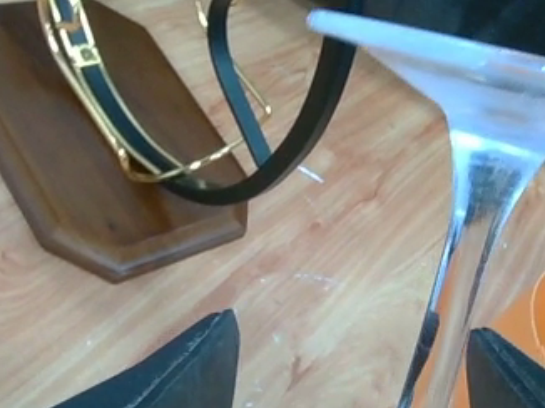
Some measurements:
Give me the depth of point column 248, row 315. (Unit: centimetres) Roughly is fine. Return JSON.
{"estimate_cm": 39}
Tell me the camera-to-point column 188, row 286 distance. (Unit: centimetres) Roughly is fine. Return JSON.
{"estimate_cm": 39}
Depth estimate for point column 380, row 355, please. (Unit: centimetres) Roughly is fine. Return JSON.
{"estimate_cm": 41}
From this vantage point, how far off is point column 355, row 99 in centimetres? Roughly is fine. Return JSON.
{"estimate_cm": 55}
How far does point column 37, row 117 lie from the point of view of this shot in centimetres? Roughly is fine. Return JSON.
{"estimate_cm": 41}
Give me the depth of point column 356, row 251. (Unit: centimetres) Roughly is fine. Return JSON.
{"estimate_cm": 45}
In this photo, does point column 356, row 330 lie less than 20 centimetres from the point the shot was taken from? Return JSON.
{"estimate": false}
